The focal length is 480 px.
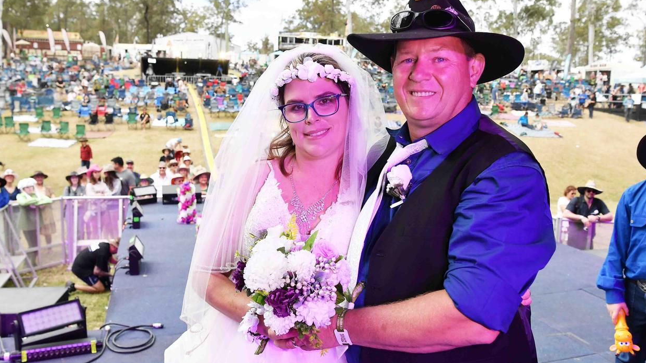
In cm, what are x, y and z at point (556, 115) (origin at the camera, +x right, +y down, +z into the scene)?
(1200, -338, 2460)

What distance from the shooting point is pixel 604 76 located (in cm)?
3235

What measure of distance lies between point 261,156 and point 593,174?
1810 cm

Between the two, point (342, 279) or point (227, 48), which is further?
point (227, 48)

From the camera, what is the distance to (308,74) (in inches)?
88.9

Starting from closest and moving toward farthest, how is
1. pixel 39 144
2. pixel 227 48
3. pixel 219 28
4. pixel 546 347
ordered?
pixel 546 347 < pixel 39 144 < pixel 227 48 < pixel 219 28

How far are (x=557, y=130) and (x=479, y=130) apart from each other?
22.1 m

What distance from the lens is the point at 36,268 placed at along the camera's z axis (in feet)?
29.0

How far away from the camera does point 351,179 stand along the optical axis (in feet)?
7.55

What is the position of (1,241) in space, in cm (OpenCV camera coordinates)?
(-509, 95, 763)

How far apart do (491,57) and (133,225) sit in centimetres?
813

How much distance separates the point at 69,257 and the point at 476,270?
31.6 ft

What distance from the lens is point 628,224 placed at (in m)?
3.25

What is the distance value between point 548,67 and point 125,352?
4470 cm

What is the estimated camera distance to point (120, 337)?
4773 mm

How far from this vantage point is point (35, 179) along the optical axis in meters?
9.90

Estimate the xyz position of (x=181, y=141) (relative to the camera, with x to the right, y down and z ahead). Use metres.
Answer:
(-4.85, -1.38, 16.46)

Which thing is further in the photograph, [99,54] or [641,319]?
[99,54]

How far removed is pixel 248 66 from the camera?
4336cm

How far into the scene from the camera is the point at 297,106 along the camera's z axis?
7.55 feet

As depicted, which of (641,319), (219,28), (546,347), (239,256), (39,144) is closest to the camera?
(239,256)

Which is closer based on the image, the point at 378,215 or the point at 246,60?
the point at 378,215

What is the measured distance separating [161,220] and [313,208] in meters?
7.82
